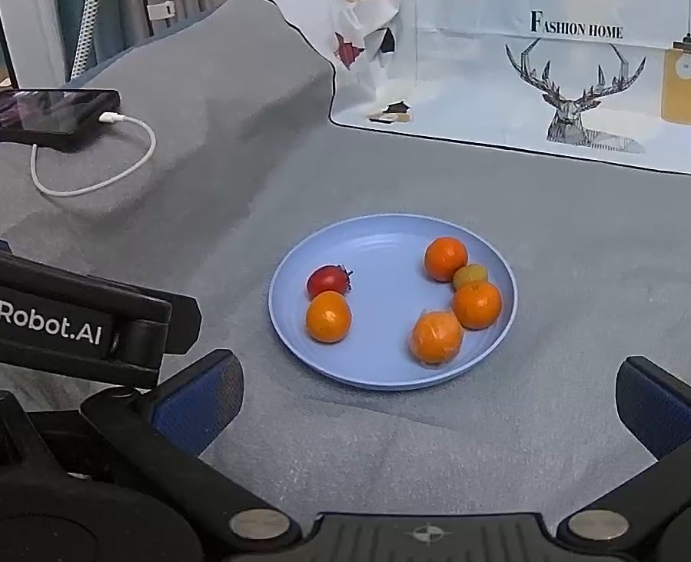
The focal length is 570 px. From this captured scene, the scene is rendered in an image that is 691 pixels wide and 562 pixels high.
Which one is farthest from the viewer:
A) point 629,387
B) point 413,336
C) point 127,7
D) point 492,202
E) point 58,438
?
point 127,7

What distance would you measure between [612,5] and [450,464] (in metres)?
0.609

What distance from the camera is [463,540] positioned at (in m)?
0.058

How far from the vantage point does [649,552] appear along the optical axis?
0.055 metres

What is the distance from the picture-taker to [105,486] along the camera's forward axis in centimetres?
6.7

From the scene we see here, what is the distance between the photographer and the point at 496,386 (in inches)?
15.63

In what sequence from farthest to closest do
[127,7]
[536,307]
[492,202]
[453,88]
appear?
1. [127,7]
2. [453,88]
3. [492,202]
4. [536,307]

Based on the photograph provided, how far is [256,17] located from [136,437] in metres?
0.623

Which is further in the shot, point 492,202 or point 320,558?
point 492,202

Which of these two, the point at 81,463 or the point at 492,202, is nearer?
the point at 81,463

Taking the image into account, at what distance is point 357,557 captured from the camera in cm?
5.6

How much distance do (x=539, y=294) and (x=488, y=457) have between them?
166 millimetres

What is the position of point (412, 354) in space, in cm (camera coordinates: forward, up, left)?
(42.5, -5.5, -4.9)

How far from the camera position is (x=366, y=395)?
0.403 meters

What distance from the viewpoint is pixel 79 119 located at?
412 millimetres

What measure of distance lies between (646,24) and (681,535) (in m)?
0.750

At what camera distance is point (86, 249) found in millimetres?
406

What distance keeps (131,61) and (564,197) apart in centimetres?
46.1

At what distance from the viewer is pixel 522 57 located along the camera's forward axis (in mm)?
711

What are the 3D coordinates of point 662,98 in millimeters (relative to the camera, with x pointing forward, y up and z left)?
(644, 235, -410)

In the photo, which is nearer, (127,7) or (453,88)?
(453,88)

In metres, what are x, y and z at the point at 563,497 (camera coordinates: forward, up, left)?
(0.324, -0.138, -0.131)

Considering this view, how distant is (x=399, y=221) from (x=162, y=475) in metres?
0.463
